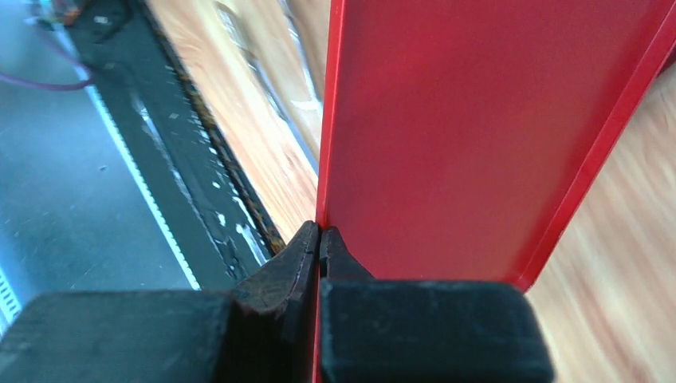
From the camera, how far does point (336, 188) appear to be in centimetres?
13.9

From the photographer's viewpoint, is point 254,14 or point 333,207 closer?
point 333,207

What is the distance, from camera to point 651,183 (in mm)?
303

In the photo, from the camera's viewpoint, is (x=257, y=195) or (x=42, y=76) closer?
(x=257, y=195)

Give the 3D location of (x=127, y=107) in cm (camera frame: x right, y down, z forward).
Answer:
(-27.6, -10.9, 45.1)

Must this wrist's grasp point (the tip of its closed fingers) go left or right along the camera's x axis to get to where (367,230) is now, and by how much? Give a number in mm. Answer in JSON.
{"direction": "right", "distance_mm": 21}

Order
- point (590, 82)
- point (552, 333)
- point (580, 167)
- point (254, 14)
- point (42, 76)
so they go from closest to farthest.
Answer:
point (590, 82)
point (580, 167)
point (552, 333)
point (254, 14)
point (42, 76)

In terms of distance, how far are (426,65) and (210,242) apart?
0.382 metres

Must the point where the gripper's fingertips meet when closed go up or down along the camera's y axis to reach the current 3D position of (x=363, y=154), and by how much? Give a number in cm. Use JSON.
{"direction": "up", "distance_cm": 3.2}

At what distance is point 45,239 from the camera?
1.721ft

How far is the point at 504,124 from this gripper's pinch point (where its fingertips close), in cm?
10.3

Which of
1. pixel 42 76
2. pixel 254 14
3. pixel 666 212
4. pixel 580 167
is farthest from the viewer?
pixel 42 76

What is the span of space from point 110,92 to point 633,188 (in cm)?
60.6

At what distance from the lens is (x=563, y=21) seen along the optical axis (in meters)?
0.149

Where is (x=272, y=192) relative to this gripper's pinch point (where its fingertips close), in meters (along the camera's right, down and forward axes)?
(-0.069, -0.014, 0.261)

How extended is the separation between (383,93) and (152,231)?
0.439 m

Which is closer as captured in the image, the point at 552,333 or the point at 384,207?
the point at 384,207

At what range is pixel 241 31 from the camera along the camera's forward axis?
0.397 m

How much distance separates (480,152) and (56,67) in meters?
0.579

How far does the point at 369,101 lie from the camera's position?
0.127 m

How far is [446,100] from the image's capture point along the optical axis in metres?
0.144

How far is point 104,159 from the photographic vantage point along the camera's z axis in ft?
1.552

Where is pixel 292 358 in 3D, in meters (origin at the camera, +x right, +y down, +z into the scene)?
(-0.008, 0.032, 0.064)

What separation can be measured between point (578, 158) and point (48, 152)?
646 mm

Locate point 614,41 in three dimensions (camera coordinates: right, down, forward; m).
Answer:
(0.138, -0.073, 0.167)

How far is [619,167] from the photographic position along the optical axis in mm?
308

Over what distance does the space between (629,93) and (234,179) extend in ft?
1.231
